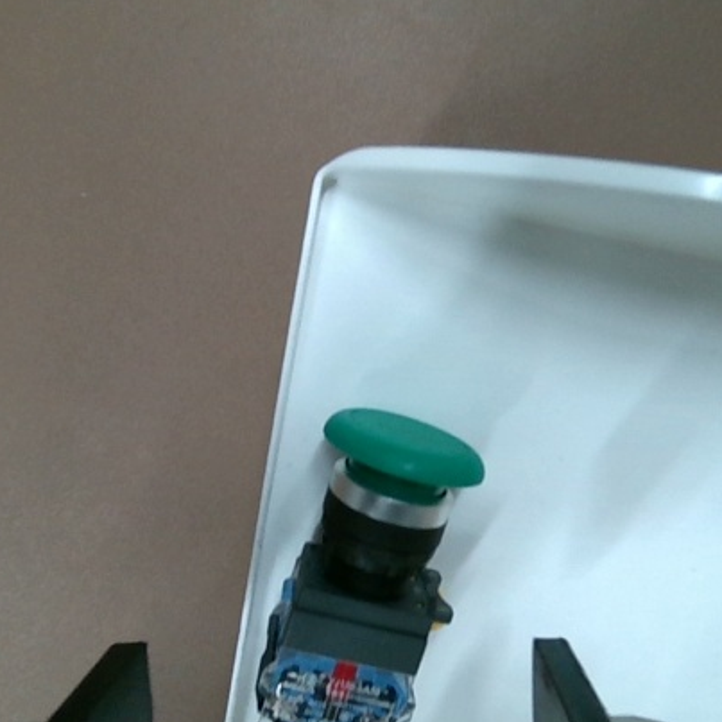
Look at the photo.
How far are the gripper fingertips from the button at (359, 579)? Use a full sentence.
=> The Euclidean distance from the gripper fingertips to the button at (359, 579) is 0.020 m.
